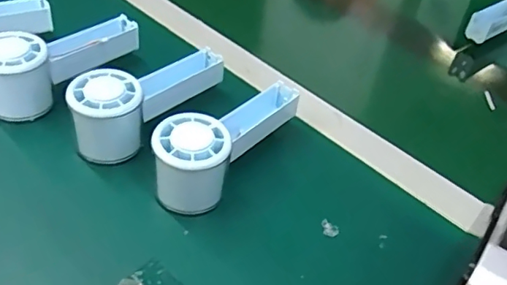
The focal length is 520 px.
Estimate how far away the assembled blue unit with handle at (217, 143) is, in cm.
42.7
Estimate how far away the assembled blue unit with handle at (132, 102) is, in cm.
45.2
